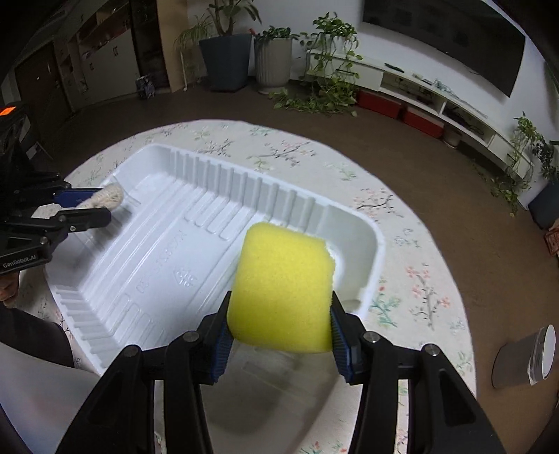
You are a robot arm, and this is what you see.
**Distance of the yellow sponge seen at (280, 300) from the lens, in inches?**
4.0 inches

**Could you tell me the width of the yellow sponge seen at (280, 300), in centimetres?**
5.0 centimetres

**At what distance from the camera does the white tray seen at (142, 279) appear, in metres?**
0.152 metres

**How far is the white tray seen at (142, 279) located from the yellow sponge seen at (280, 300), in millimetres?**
127 millimetres

